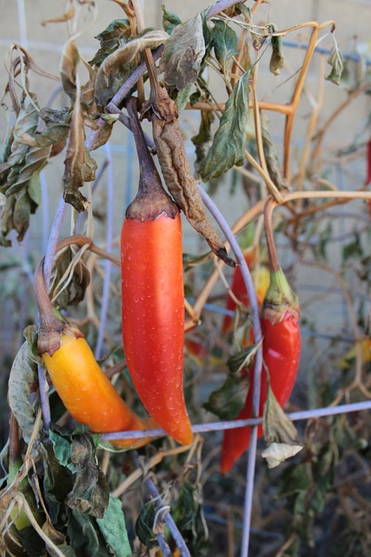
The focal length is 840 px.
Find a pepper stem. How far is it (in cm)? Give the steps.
Position in the image: (147, 178)
Opposite edges: (131, 97), (155, 218)
Size in pixels = sqrt((155 - 131)^2 + (218 - 97)^2) = 123 px
Actual size ≈ 4.7 cm
Distance from the camera = focal length * actual size / size in pixels = 840 * 4.7 / 123 = 32.1 cm
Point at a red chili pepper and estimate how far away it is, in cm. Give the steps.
Position in the image: (155, 297)
Opposite edges: (131, 106), (168, 432)
Size in pixels = sqrt((168 - 131)^2 + (432 - 106)^2) = 328 px
Actual size ≈ 12.9 cm
Distance from the camera = focal length * actual size / size in pixels = 840 * 12.9 / 328 = 33.0 cm
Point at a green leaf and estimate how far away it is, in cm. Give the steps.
Position in the image: (229, 134)
Opposite edges: (215, 177), (248, 73)
Size in pixels = sqrt((248 - 215)^2 + (177 - 73)^2) = 109 px
Actual size ≈ 4.3 cm
Distance from the camera = focal length * actual size / size in pixels = 840 * 4.3 / 109 = 33.1 cm
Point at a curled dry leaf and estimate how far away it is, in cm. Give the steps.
Position in the image: (181, 171)
Opposite edges: (160, 89), (233, 266)
Size in pixels = sqrt((233 - 160)^2 + (266 - 89)^2) = 191 px
Actual size ≈ 7.0 cm
Distance from the camera = focal length * actual size / size in pixels = 840 * 7.0 / 191 = 30.8 cm
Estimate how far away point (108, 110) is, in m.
0.31
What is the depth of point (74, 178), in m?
0.30
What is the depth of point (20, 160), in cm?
36.2
